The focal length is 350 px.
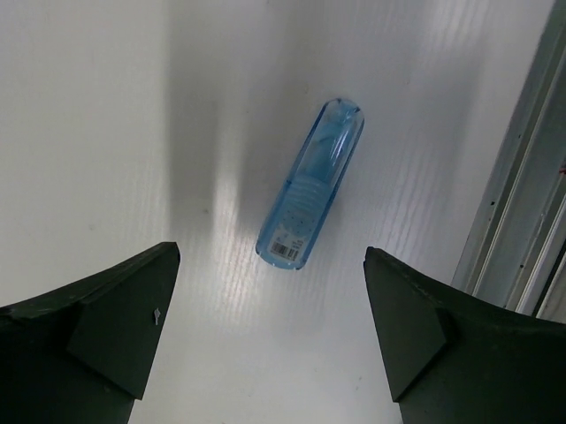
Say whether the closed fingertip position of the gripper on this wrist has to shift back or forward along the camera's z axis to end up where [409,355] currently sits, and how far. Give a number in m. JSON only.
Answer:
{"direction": "back", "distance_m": 0.053}

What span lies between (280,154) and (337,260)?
64mm

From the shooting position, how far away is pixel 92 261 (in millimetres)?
191

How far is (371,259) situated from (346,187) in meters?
0.049

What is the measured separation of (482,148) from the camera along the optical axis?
168 millimetres

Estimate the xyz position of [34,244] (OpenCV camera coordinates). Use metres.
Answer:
(-0.137, 0.016, 0.189)

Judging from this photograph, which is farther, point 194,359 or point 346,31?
point 194,359

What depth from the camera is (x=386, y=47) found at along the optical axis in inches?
6.09

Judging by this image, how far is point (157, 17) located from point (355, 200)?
125mm

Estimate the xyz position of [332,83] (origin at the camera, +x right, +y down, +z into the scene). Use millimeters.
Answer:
(23, -61, 160)

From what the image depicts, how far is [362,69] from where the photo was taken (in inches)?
6.21

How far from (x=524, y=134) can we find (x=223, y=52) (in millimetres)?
149

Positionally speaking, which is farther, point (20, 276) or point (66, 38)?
point (20, 276)

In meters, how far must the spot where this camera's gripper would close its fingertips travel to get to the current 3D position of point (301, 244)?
0.026

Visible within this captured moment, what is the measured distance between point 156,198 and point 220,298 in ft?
0.216

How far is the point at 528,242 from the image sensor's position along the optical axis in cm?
18.7

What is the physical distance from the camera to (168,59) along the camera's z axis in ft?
0.519

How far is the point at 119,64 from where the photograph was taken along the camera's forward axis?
15.9 centimetres

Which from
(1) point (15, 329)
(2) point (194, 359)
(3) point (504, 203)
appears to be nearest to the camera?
(1) point (15, 329)

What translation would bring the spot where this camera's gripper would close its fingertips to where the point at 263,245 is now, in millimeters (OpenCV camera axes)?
(-3, -2, 24)

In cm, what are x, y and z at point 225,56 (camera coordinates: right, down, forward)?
(-2.6, -7.2, 15.7)

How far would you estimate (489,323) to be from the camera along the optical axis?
0.220 ft

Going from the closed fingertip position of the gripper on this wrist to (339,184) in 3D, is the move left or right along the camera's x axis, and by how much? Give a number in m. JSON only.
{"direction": "right", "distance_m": 0.033}

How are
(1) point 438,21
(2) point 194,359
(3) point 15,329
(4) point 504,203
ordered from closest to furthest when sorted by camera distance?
(3) point 15,329, (1) point 438,21, (4) point 504,203, (2) point 194,359

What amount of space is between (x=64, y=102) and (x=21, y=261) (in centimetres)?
9.4

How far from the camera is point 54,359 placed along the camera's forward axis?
71mm

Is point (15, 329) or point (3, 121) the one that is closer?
point (15, 329)
